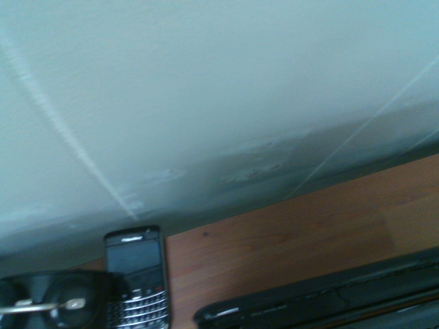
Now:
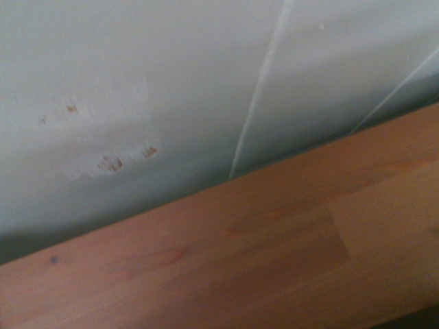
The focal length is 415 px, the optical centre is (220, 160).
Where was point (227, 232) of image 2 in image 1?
[317, 225]
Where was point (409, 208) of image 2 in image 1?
[437, 219]
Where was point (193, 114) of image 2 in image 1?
[315, 147]
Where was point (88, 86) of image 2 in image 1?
[286, 133]
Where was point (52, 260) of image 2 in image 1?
[204, 234]
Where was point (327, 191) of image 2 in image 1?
[384, 203]
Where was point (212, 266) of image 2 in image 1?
[307, 247]
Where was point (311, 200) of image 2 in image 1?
[373, 208]
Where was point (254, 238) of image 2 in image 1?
[335, 230]
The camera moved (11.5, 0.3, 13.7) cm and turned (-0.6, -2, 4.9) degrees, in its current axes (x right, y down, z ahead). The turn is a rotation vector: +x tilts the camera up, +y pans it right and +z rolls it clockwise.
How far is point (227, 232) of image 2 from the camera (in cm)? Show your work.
In image 1: (317, 225)
Lens distortion: small
With the camera's turn undone = (317, 225) rotated by (0.6, 2, -4.9) degrees = (337, 212)
Disparity in x = 337 - 227 = 110 px
Pixels from centre = 337 - 220 = 117 px
Depth = (focal length · move right - pixels from centre · move ahead) / disparity = (415 · 11.5 - 117 · 13.7) / 110 = (4772.5 - 1602.9) / 110 = 3169.6 / 110 = 28.8 cm
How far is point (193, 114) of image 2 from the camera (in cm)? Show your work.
In image 1: (315, 147)
Lens distortion: small
With the camera's turn undone = (315, 147) rotated by (0.6, 2, -4.9) degrees = (329, 134)
Disparity in x = 329 - 193 = 136 px
Pixels from centre = 329 - 220 = 109 px
Depth = (focal length · move right - pixels from centre · move ahead) / disparity = (415 · 11.5 - 109 · 13.7) / 136 = (4772.5 - 1493.3) / 136 = 3279.2 / 136 = 24.1 cm
